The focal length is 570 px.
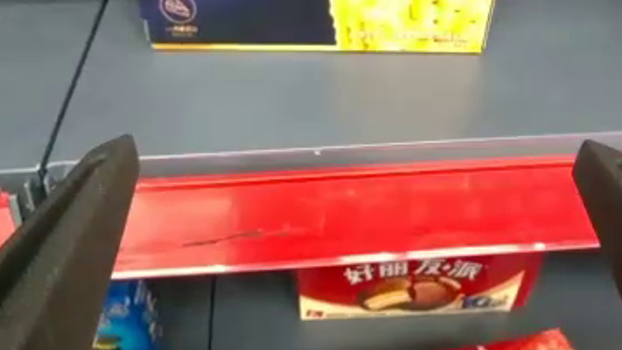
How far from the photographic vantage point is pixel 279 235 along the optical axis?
0.743 ft

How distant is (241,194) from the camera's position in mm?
218

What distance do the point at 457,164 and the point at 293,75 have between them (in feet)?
0.272

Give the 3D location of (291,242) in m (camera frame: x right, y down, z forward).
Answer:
(-0.008, 0.027, 0.228)

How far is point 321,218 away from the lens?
8.81 inches

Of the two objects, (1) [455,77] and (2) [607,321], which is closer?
(1) [455,77]

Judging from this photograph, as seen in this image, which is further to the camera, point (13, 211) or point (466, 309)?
point (466, 309)

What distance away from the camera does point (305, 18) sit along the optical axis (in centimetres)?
25.3

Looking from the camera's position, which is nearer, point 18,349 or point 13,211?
point 18,349

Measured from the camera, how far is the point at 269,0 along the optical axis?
0.249 metres

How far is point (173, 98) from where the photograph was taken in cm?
24.5

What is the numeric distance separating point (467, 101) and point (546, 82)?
0.040 meters

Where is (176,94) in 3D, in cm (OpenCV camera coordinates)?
(-5.8, -3.5, 24.6)

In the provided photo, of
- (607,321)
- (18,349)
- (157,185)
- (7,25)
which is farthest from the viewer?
(607,321)

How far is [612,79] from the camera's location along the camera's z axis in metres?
0.247

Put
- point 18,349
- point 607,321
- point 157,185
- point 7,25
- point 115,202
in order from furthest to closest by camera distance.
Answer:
point 607,321
point 7,25
point 157,185
point 115,202
point 18,349

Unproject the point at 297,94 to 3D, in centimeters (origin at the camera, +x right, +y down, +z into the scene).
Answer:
(-0.6, -3.4, 24.3)

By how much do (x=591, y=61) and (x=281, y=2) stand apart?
0.472ft

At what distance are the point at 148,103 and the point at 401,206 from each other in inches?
4.51

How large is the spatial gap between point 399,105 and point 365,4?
0.048 meters

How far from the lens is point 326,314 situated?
0.632m

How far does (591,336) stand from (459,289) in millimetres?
153

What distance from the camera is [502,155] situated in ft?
0.733
